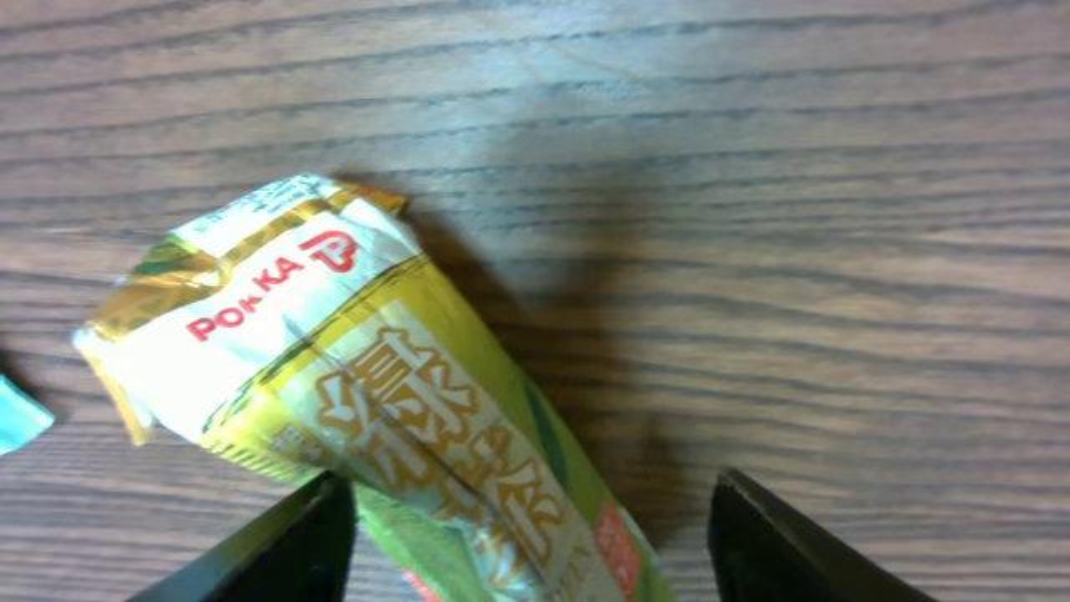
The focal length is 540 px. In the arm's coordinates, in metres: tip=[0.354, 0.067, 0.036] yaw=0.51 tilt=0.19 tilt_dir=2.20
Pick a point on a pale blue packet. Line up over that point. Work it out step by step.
Pale blue packet: pixel (27, 418)
Spot straight below the gripper: (529, 484)
Offset right in the image ≈ -0.133 m
Offset up in the image ≈ -0.009 m, ignoring height (the point only appears above the landing spot because of the viewpoint)
Image right, in the arm's axes = (cos(yaw), sin(yaw)) = (cos(0.51), sin(0.51)) = (0.873, 0.488)
Image up, in the arm's axes = (-sin(yaw), cos(yaw)) = (-0.488, 0.873)
Move = offset right * image right + offset up * image up = -0.133 * (0.873, 0.488) + (-0.009) * (-0.488, 0.873) = (-0.112, -0.073) m
New position = tip + move = (0.354, 0.067) + (-0.112, -0.073) = (0.242, -0.006) m
Distance to move = sqrt((-0.112)^2 + (-0.073)^2) = 0.134 m
Lined up to begin with (within 0.02 m)? 0.134 >= 0.02, so no
